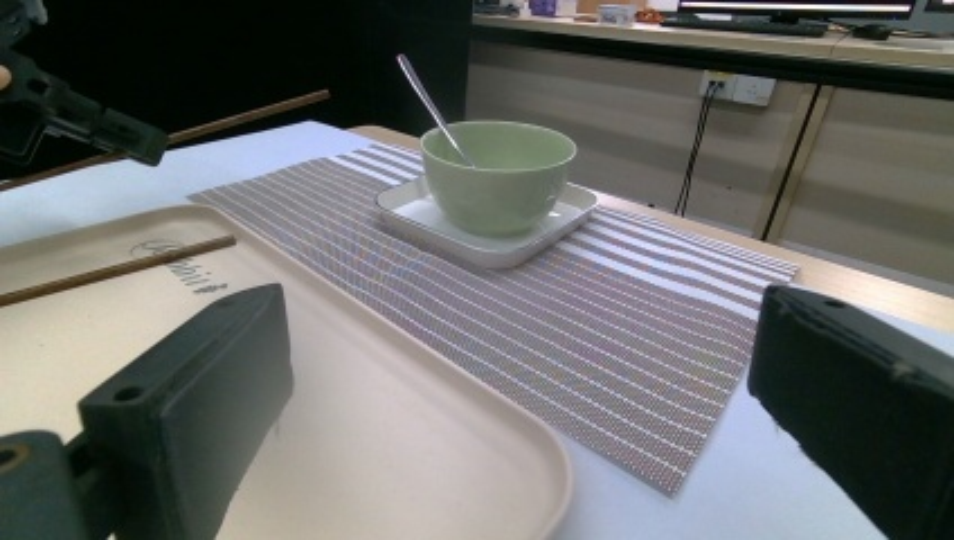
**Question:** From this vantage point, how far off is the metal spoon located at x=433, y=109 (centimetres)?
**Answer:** Close to 41.3 cm.

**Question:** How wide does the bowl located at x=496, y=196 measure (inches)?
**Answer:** Best guess: 4.0 in.

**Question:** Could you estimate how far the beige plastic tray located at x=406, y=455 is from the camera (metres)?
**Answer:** About 0.207 m.

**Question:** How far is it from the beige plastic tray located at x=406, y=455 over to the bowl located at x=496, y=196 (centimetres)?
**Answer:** 18.9 cm or so.

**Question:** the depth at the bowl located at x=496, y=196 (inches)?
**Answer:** 13.3 in or so.

